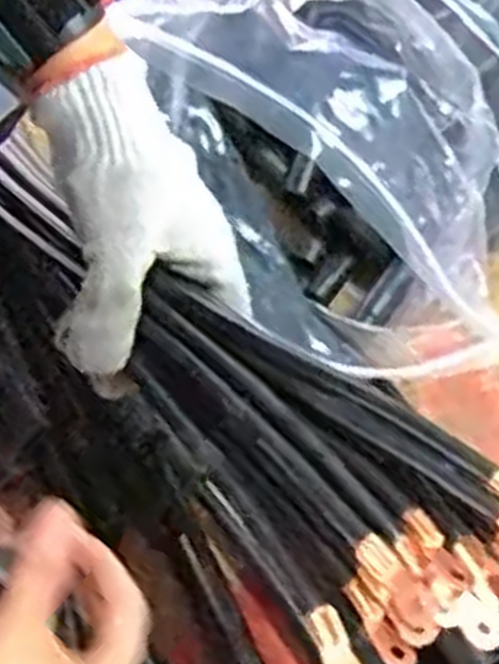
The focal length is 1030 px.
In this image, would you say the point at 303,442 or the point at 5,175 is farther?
the point at 5,175

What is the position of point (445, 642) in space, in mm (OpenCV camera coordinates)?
(90, 141, 474)

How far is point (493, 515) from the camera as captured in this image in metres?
0.387

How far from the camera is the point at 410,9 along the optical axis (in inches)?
20.75

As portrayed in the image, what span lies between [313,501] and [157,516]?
16.3cm

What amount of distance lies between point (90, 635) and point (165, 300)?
0.146m

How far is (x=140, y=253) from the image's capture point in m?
0.455

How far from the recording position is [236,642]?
1.727 ft

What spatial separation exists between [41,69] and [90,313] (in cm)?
10.9

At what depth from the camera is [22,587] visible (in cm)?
43.1

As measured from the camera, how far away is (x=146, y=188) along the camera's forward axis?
1.493ft

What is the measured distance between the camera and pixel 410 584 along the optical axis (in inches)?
15.23

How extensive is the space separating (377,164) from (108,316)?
13.9 centimetres

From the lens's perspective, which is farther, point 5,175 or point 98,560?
point 5,175

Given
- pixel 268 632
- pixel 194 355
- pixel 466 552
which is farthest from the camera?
pixel 268 632

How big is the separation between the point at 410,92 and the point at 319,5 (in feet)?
0.218

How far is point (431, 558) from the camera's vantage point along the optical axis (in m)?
0.392

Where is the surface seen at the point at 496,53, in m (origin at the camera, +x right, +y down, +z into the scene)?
(0.137, -0.155, 0.561)

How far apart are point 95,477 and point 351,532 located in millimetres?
201

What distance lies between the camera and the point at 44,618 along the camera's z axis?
0.427m

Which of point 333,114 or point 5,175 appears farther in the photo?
point 5,175

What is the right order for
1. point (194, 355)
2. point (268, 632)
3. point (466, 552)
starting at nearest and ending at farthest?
point (466, 552) → point (194, 355) → point (268, 632)

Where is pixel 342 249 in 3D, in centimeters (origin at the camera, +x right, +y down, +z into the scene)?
(5.6, -5.0, 61.4)
